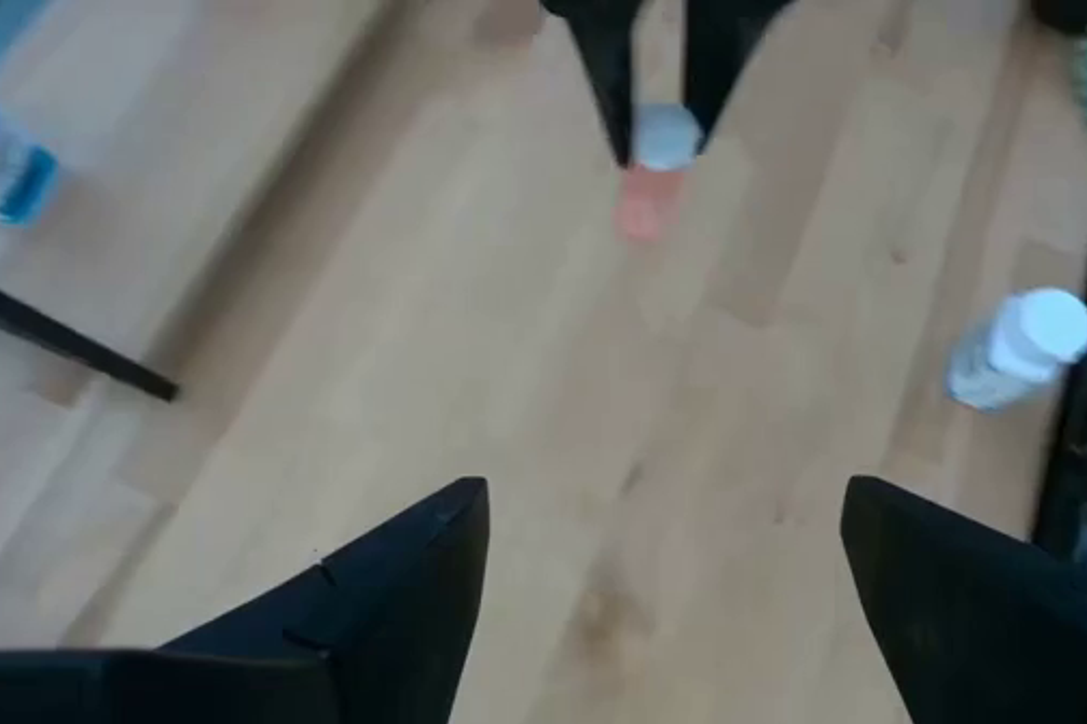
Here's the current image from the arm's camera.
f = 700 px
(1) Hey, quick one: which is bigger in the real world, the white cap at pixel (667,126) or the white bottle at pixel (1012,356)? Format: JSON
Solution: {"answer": "white bottle"}
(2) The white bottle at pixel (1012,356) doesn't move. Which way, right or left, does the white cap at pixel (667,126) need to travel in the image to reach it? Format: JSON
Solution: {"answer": "right"}
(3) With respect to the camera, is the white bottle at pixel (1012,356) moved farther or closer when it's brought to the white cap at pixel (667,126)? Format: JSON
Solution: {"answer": "closer"}
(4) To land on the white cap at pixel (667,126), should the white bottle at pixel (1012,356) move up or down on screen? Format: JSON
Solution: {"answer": "up"}
